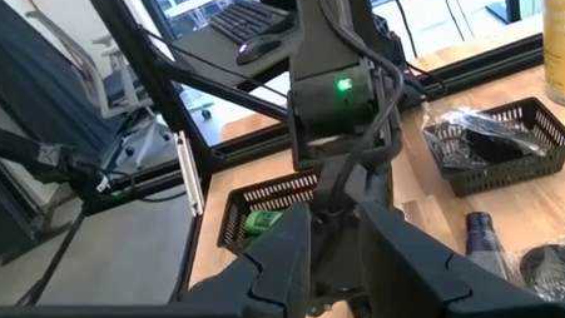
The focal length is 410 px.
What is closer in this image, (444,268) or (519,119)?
(444,268)

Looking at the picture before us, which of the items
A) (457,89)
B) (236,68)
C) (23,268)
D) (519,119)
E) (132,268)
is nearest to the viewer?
(519,119)

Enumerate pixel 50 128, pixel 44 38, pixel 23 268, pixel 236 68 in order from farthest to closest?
pixel 44 38, pixel 50 128, pixel 23 268, pixel 236 68

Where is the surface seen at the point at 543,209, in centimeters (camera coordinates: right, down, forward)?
(30.1, 5.9, 45.5)

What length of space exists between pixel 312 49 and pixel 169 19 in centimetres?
366.3

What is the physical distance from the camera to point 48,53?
2848mm

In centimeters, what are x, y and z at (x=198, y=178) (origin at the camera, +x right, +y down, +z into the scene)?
(-15.0, 3.4, 73.8)

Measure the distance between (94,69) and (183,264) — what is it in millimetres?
2444

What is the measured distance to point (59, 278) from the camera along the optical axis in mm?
2237

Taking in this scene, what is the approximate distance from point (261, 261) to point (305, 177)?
1.744 feet

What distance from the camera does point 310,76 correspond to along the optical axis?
31.9 cm

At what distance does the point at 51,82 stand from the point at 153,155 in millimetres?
823

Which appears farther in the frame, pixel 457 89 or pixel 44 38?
pixel 44 38

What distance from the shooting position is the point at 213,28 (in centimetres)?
138.0

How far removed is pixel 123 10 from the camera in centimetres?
62.7

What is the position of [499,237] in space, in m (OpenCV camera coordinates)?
(0.246, 0.089, 0.450)

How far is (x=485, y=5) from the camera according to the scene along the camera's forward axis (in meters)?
2.86

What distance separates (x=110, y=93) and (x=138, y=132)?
2.224 feet

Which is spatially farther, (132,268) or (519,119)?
(132,268)

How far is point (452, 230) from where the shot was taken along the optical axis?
1.576 feet

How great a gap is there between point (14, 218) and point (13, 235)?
0.12 m

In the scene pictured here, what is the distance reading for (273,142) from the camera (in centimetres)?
77.5

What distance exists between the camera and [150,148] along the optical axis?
9.844 ft
